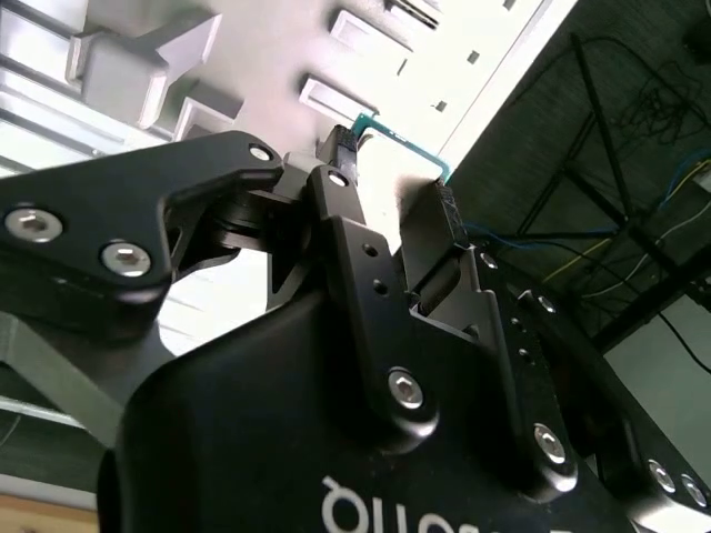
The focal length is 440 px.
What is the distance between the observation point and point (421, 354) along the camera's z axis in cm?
7.6

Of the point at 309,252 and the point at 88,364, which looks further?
the point at 309,252

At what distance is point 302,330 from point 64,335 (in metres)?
0.04

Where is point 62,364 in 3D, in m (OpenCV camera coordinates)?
(-0.042, 0.015, 0.064)

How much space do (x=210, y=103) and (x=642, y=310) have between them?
122.9 centimetres

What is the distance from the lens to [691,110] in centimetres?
119.3

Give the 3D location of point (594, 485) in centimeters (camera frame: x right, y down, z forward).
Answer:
(4.6, 4.2, 8.3)

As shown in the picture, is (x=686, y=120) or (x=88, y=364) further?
(x=686, y=120)

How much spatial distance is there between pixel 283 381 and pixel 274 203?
54 millimetres

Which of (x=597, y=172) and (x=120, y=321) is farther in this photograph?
(x=597, y=172)

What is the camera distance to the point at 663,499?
0.277 ft

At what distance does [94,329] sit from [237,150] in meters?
0.06

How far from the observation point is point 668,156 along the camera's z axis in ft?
4.15

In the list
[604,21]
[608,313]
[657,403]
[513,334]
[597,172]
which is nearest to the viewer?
[513,334]

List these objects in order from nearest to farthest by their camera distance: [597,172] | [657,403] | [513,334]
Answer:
1. [513,334]
2. [657,403]
3. [597,172]

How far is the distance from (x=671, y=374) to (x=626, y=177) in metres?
0.57

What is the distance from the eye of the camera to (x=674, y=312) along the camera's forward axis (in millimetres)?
1135

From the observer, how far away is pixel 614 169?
39.41 inches

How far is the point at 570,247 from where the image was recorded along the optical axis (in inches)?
54.99

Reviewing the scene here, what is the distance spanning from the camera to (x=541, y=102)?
1.15 metres

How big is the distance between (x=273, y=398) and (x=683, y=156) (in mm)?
1587

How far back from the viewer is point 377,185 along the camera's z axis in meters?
0.16

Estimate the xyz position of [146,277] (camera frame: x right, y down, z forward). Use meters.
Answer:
(-0.031, 0.002, 0.066)
